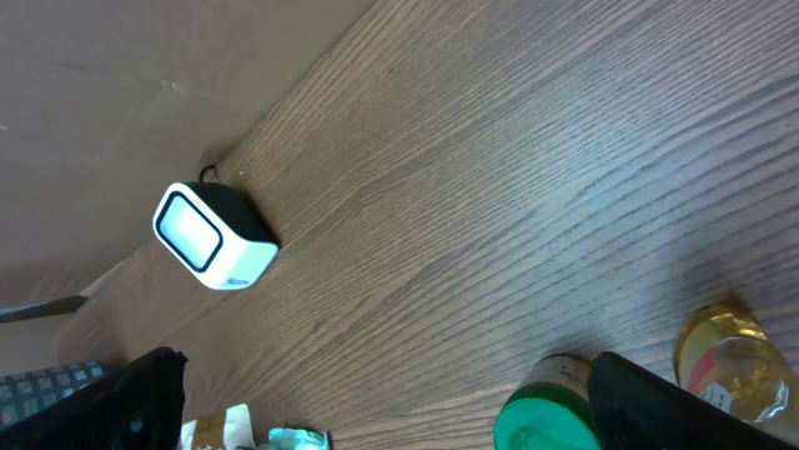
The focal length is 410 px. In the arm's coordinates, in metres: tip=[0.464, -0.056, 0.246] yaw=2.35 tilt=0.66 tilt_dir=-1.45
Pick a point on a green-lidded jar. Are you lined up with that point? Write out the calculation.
Green-lidded jar: at (544, 420)
Spot straight below the gripper: (570, 259)
Gap right in the image ≈ 0.001 m
Gap up in the image ≈ -0.089 m
Image right, in the arm's axes = (cos(yaw), sin(yaw)) = (cos(2.35), sin(2.35)) = (-0.703, 0.711)
Image up, in the arm's axes = (-sin(yaw), cos(yaw)) = (-0.711, -0.703)
Move = gap right * image right + gap up * image up = 0.001 * (-0.703, 0.711) + (-0.089) * (-0.711, -0.703) = (0.063, 0.063) m
Target = tip + move = (0.464, -0.056) + (0.063, 0.063) = (0.527, 0.007) m
Length of the move = sqrt(0.063^2 + 0.063^2) = 0.089 m
Lined up (within 0.02 m)? 0.089 >= 0.02, so no
